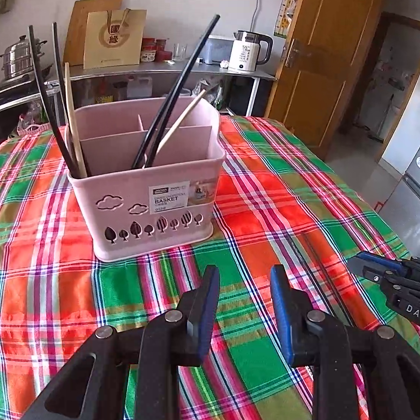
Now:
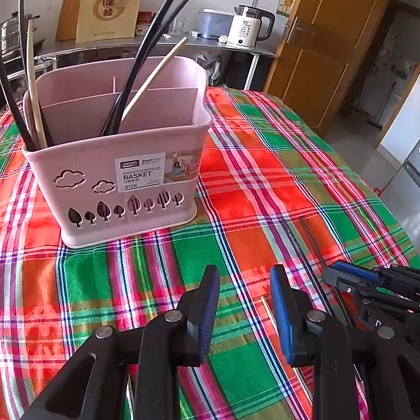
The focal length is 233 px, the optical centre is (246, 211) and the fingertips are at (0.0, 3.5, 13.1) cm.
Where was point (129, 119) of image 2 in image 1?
[160, 153]
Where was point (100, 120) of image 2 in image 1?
[131, 152]
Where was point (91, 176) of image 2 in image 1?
[128, 200]
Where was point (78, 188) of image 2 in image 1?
[116, 210]
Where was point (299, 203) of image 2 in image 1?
[301, 219]
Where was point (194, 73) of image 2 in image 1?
[208, 112]
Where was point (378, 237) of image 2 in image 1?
[374, 245]
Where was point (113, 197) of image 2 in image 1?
[145, 218]
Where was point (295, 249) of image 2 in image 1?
[298, 258]
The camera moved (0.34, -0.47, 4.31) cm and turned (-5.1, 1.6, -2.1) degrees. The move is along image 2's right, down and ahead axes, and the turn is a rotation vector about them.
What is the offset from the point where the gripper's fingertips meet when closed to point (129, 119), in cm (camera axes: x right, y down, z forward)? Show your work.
Same point in image 1: (160, 153)
Lens distortion: too large to triangulate
Depth by eye ≈ 16.3 cm
Right of the camera ≈ -9.7 cm
Down from the camera ≈ -7.6 cm
From the fingertips = (right, down, depth) − fingertips = (-9.7, -7.6, 16.3) − (0.0, 3.5, 13.1) = (-9.7, -11.1, 3.2) cm
Between the fingers? no
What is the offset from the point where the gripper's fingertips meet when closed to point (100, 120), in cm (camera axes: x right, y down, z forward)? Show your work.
Same point in image 1: (131, 152)
Lens distortion: too large to triangulate
Depth by eye ≈ 15.1 cm
Right of the camera ≈ -11.8 cm
Down from the camera ≈ -7.4 cm
From the fingertips = (right, down, depth) − fingertips = (-11.8, -7.4, 15.1) − (0.0, 3.5, 13.1) = (-11.8, -10.9, 2.0) cm
Between the fingers? no
